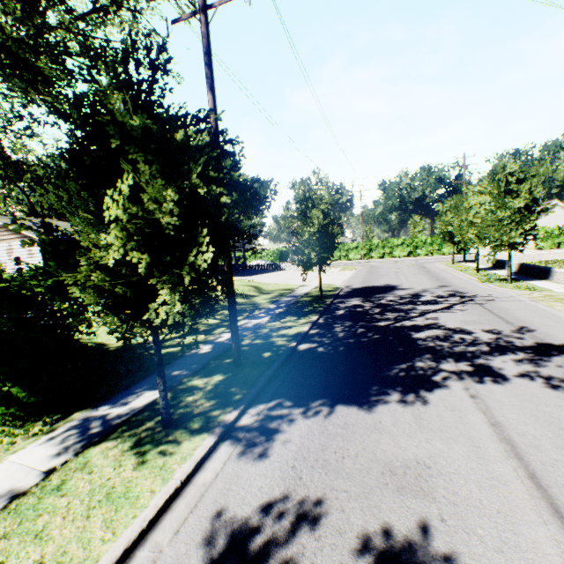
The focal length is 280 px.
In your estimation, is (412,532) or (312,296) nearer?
(412,532)

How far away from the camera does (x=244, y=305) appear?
1678cm

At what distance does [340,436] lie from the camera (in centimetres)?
480

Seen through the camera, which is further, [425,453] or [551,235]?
[551,235]

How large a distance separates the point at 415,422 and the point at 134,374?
7.26m

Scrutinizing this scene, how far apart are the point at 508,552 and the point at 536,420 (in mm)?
2810

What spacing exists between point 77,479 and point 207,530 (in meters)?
2.27

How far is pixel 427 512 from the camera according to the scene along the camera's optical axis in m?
3.36

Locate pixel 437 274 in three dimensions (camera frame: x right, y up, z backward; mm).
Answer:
(13350, 643, -24203)

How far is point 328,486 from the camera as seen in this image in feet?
12.5

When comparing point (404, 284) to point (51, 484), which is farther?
point (404, 284)

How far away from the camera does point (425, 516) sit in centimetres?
331

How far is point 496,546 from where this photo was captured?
2.94 metres

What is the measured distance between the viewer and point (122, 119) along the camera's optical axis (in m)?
3.04

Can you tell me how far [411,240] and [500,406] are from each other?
4598 cm

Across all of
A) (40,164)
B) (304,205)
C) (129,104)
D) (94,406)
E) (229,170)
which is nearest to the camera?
(129,104)

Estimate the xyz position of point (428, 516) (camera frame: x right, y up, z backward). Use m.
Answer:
(1.72, -2.75, -3.30)

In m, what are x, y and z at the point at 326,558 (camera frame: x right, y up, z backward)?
(0.47, -2.89, -2.95)

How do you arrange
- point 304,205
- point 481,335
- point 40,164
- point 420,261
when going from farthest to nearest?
1. point 40,164
2. point 420,261
3. point 304,205
4. point 481,335

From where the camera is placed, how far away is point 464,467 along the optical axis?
3963 mm

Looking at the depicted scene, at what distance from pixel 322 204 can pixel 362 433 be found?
40.0 ft

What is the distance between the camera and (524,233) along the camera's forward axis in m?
16.2

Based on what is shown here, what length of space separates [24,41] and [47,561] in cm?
1332
